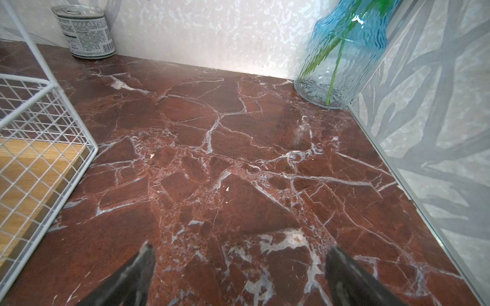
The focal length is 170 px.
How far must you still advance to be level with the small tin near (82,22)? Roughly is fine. 0.29 metres
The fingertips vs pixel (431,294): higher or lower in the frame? Higher
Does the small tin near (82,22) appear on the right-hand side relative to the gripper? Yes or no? No
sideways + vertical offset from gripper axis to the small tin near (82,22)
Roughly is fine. Left by 0.27 metres; up by 0.14 metres
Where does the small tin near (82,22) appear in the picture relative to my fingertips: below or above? Above
